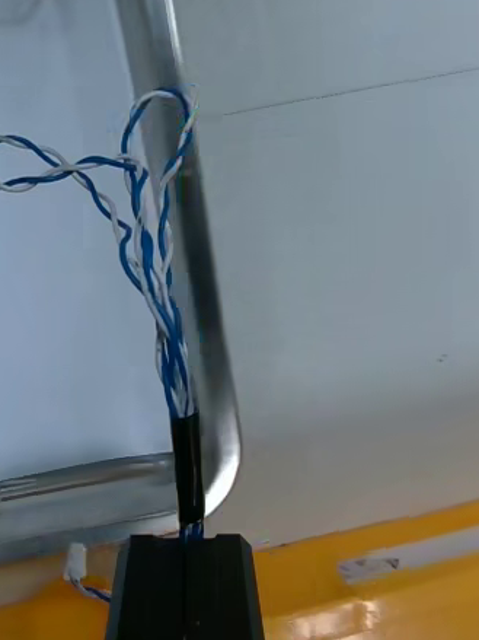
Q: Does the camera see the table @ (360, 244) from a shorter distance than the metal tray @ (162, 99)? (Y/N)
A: N
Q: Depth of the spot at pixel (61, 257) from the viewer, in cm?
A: 25.5cm
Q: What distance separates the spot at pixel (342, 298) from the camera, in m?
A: 0.287m
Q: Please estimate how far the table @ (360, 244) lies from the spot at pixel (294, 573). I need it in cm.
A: 15.7cm
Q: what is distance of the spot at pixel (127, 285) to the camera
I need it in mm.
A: 264mm
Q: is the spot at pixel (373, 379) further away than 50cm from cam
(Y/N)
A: N
